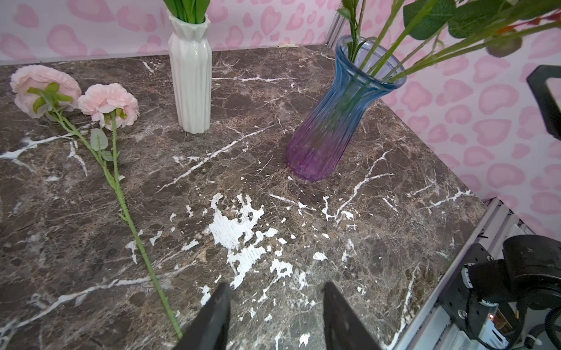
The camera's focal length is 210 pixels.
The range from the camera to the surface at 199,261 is 29 centimetres.
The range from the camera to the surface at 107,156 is 32 centimetres.
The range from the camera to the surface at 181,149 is 37 centimetres.
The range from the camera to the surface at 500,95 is 53 centimetres.
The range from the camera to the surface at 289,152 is 40 centimetres.
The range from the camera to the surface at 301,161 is 39 centimetres.
